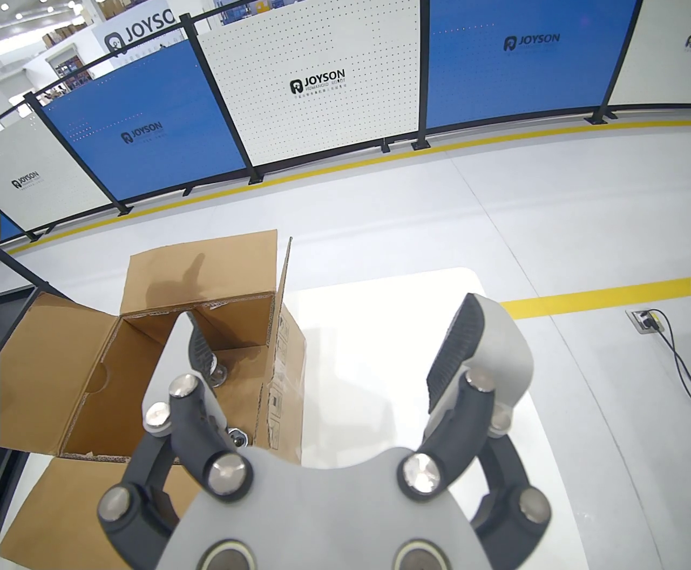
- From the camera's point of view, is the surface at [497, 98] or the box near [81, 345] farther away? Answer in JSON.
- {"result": "surface at [497, 98]"}
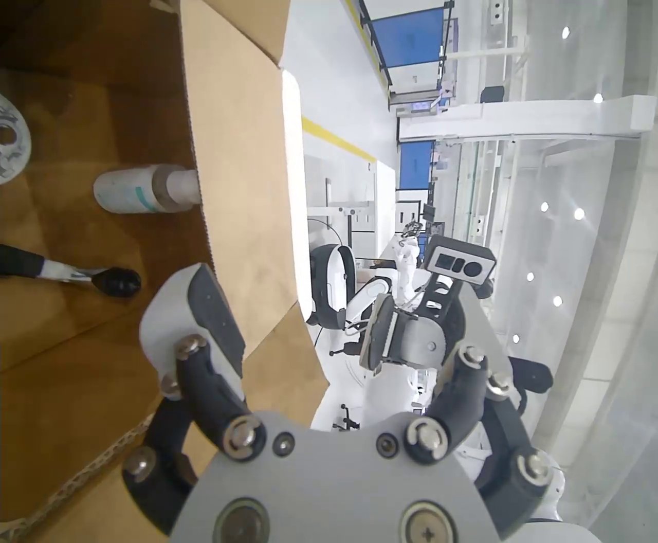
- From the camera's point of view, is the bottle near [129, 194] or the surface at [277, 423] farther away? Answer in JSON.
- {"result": "bottle near [129, 194]"}
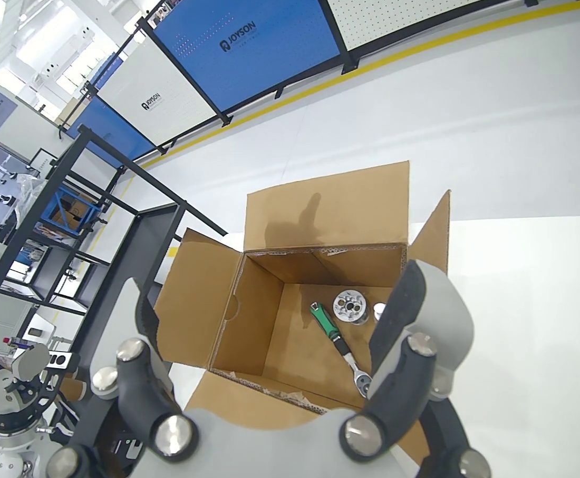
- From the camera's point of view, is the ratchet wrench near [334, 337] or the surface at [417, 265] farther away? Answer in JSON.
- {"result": "ratchet wrench near [334, 337]"}
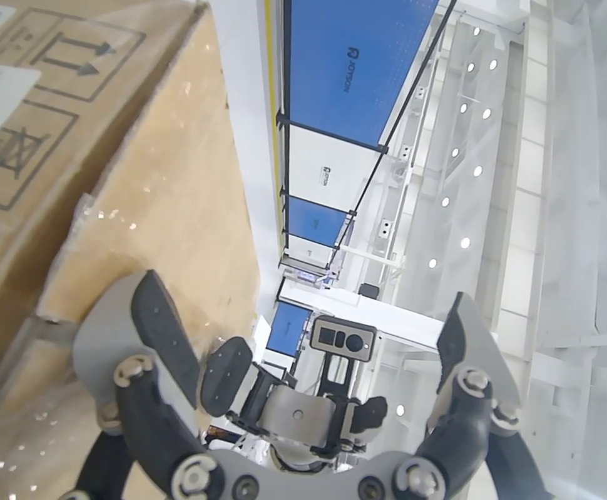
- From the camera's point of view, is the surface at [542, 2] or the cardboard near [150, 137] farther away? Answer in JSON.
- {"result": "surface at [542, 2]"}
